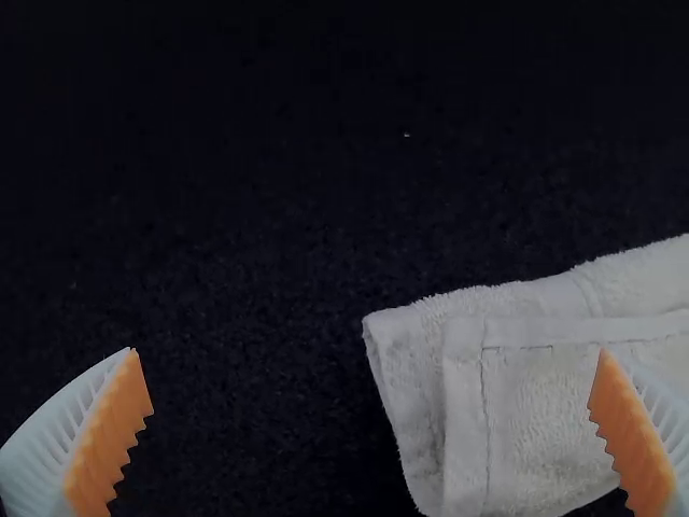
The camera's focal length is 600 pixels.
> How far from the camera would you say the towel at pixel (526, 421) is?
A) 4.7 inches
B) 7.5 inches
B) 7.5 inches
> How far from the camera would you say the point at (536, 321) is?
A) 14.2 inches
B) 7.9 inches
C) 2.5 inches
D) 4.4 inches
B) 7.9 inches
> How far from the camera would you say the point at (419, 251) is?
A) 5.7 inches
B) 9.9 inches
B) 9.9 inches
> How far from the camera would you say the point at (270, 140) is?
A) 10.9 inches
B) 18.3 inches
A) 10.9 inches
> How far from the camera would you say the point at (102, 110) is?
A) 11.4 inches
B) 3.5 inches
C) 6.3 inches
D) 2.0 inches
A) 11.4 inches
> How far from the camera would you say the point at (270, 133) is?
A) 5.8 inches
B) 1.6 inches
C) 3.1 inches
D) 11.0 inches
D) 11.0 inches
